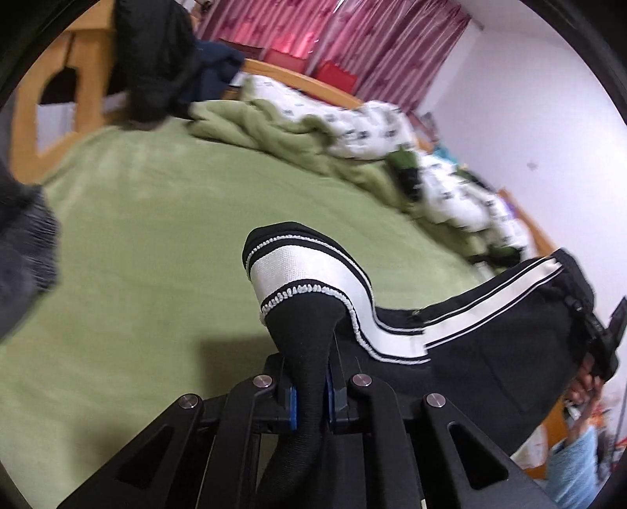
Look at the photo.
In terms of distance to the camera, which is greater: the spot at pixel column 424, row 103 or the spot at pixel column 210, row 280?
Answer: The spot at pixel column 424, row 103
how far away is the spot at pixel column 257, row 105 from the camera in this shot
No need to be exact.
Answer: About 57 cm
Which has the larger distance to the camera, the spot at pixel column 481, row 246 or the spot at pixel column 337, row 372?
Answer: The spot at pixel column 481, row 246
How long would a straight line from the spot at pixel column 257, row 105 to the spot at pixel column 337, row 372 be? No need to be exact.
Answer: About 73 cm
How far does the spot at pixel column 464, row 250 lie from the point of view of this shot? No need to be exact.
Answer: About 80 cm
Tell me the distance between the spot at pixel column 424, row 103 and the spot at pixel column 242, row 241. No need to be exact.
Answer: About 271 cm
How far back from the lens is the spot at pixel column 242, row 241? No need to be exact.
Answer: About 36 cm
